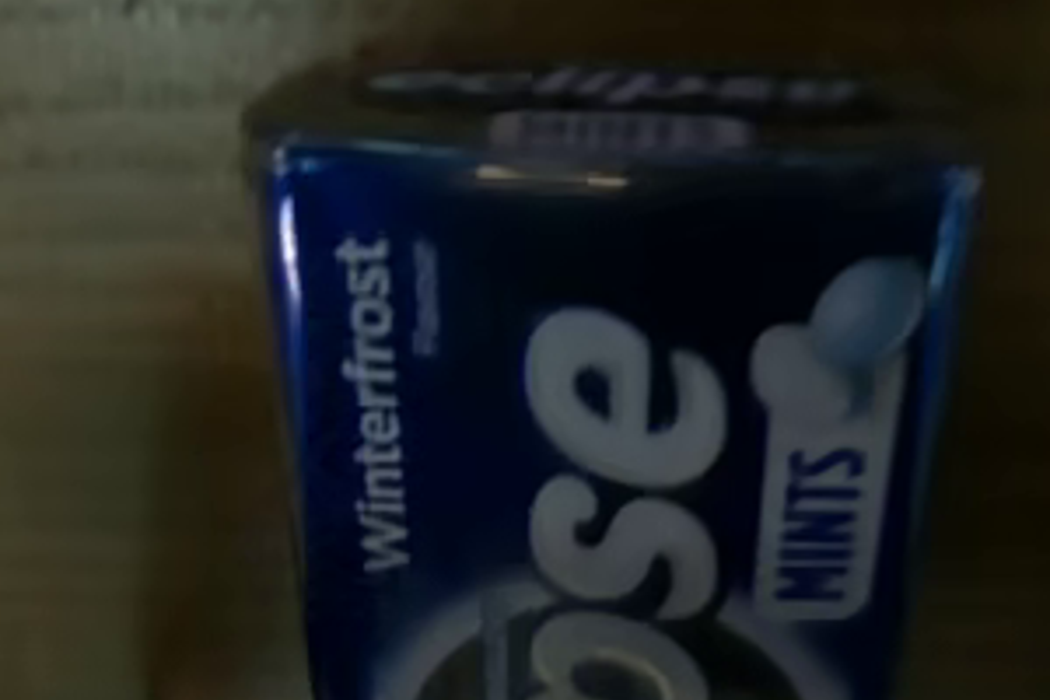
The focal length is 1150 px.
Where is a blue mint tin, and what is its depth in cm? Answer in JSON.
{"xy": [617, 260], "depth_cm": 6.0}
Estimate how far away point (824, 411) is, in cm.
6.4
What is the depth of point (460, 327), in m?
0.062
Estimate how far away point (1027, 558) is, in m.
0.097
